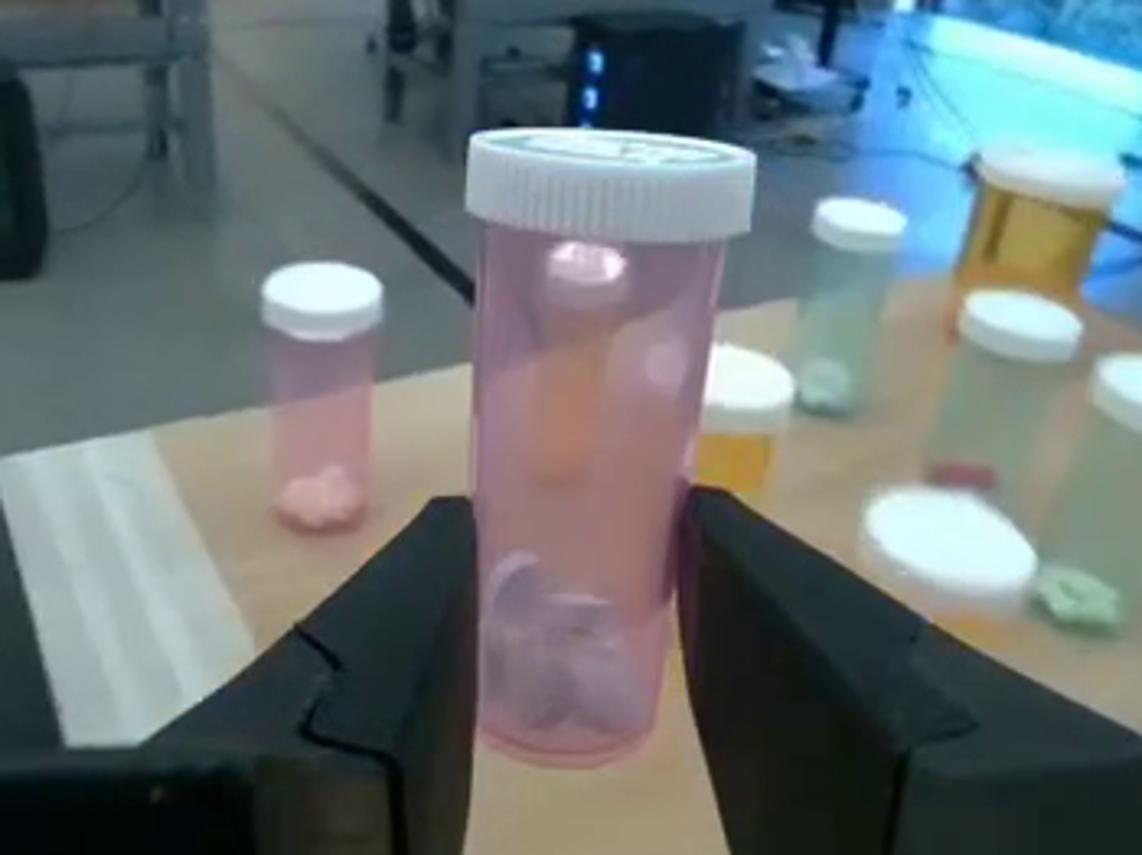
Query: Between the pink bottle at 321,298 and the white cap at 582,184, which would max() with key set to pixel x return, the white cap at 582,184 or the pink bottle at 321,298?
[1] the white cap [2] the pink bottle
Result: 1
Query: Shove the pink bottle at 321,298 toward the white cap at 582,184: does it go right or left in this picture?
[1] right [2] left
Result: 1
